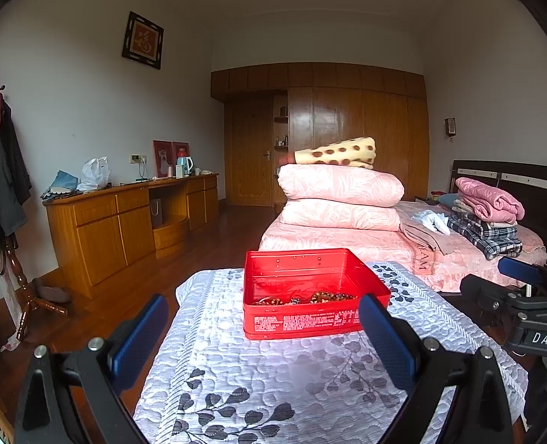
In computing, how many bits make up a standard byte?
Eight

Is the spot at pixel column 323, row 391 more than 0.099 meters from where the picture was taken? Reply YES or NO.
YES.

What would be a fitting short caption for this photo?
Robot arms in a tidy bedroom

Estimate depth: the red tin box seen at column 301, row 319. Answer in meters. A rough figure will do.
Roughly 0.3 meters.

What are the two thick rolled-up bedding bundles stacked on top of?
The bed

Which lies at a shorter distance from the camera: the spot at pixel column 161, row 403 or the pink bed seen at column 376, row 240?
The spot at pixel column 161, row 403.

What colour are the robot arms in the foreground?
The robot arms are black with blue parts.

